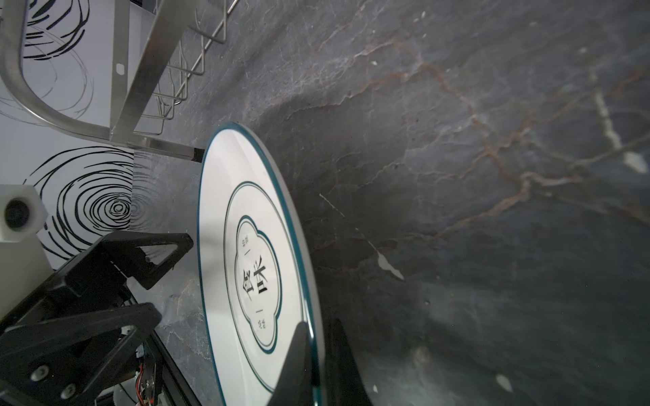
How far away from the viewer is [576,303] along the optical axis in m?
0.071

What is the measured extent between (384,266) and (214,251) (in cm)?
16.3

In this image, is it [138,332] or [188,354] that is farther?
[188,354]

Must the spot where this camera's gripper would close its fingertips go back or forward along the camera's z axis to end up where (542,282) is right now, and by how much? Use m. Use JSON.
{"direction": "back", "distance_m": 0.018}

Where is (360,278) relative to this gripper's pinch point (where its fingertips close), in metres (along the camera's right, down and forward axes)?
(0.024, -0.011, 0.029)

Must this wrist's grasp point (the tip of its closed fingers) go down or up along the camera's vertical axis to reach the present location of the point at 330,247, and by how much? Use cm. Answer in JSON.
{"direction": "up", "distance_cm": 2.4}

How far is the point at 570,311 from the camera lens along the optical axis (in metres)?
0.072

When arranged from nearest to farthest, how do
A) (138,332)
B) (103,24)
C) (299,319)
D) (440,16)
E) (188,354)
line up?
(440,16) < (299,319) < (138,332) < (188,354) < (103,24)

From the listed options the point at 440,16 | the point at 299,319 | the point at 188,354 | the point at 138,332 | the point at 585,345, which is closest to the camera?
the point at 585,345

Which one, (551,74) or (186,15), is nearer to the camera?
(551,74)

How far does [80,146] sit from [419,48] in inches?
31.00

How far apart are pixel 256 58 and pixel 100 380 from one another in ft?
0.835

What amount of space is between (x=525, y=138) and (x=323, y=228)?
0.332 feet

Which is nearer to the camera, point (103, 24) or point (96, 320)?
point (96, 320)

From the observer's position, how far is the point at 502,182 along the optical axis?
0.085m

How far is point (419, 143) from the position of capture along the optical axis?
4.15 inches

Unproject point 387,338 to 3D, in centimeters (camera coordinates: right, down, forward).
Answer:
(3.4, 6.3, 11.2)

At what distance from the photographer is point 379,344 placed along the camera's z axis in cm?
11.4

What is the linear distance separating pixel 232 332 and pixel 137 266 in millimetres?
129

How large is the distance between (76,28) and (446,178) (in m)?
0.878

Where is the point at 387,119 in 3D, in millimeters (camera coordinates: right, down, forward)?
(36, -40, 117)

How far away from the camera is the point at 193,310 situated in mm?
276

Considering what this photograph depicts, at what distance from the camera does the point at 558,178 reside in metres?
0.075

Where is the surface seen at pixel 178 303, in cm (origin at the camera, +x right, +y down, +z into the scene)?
(-19.3, 13.2, 31.4)

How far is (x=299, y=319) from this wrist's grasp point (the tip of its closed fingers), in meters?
0.043

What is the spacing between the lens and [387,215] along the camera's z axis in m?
0.115

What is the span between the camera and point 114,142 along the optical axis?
0.211 m
